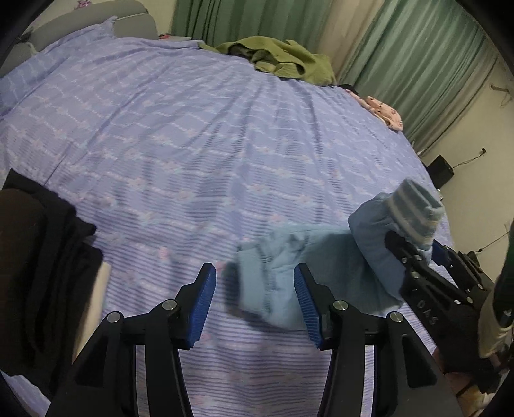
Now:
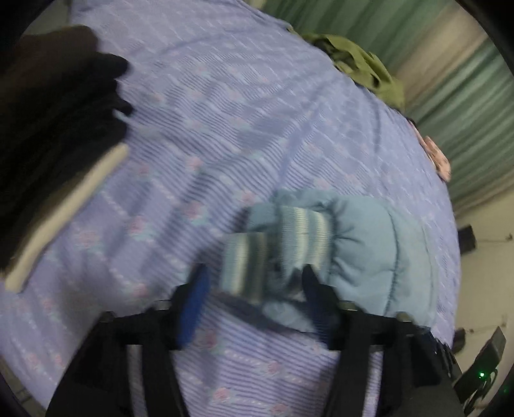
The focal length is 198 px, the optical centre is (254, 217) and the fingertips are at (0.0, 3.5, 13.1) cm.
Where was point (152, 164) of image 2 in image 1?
[134, 269]
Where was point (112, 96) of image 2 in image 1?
[77, 229]
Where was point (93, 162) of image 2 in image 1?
[91, 288]
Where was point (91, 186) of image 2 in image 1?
[98, 304]
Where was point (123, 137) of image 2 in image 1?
[102, 259]
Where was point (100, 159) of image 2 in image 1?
[94, 282]
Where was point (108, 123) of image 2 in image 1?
[86, 256]
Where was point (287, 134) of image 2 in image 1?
[228, 191]
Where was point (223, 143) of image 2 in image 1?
[179, 226]
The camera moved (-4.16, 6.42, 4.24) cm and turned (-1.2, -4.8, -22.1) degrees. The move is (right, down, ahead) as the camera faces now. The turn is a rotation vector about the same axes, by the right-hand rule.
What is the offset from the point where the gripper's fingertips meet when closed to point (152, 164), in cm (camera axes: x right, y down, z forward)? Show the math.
Match in image 1: (134, 269)
Lens distortion: too large to triangulate
Depth by eye ~ 20.2 cm
Right of the camera ~ -11.8 cm
Down from the camera ~ -6.2 cm
Offset = (right, down, depth) - fingertips = (-11.8, -6.2, 20.2) - (0.0, 3.5, 13.1) = (-11.8, -9.7, 7.1) cm
Between the fingers? no
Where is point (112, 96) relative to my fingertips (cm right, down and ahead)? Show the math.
Match in image 1: (77, 229)
Lens distortion: too large to triangulate
Depth by eye ~ 13.9 cm
Right of the camera ~ -15.0 cm
Down from the camera ~ -13.0 cm
Offset = (right, down, depth) - fingertips = (-15.0, -13.0, 13.9) - (0.0, 3.5, 13.1) = (-15.0, -16.5, 0.8) cm
Between the fingers? no
